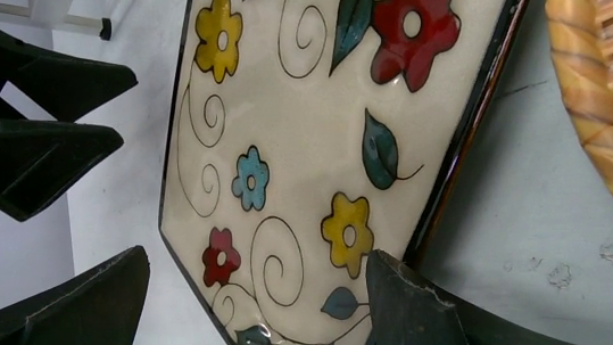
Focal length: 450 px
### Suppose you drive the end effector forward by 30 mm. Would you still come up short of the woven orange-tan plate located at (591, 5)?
no

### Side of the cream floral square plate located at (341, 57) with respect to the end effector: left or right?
right

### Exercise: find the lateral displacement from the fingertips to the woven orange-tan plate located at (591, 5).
right 76 mm

